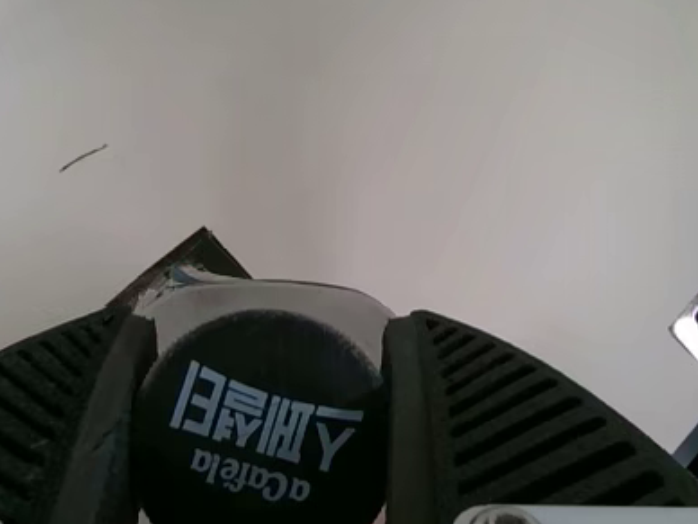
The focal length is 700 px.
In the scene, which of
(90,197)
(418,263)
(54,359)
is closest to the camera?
(54,359)

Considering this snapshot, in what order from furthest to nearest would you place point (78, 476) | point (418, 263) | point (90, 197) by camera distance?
point (418, 263) > point (90, 197) > point (78, 476)

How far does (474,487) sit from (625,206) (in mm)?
290

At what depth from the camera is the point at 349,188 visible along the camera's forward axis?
31.9 cm

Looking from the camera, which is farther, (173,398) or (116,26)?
(116,26)

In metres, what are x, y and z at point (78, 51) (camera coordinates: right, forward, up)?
(-0.121, 0.307, 0.094)

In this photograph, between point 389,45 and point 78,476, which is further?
point 389,45

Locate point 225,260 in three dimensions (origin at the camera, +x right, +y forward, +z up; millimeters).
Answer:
(-54, 302, 1)

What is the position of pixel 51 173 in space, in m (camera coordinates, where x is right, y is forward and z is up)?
(-0.128, 0.295, 0.038)

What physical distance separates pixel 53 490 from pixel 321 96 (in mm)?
267

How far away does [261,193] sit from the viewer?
1.019 ft

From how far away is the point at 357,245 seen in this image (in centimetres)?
31.4

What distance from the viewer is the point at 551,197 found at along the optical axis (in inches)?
13.28

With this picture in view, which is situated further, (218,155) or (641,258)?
(641,258)

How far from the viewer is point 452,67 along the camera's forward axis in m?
0.34

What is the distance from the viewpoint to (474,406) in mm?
98

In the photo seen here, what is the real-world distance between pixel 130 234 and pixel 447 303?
0.466ft

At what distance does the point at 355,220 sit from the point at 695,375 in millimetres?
175

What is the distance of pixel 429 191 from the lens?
1.070 feet

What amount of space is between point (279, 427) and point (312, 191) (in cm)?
22.0

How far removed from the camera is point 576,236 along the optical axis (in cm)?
33.6

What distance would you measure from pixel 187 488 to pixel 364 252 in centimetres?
21.9

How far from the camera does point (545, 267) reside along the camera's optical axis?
0.33 m
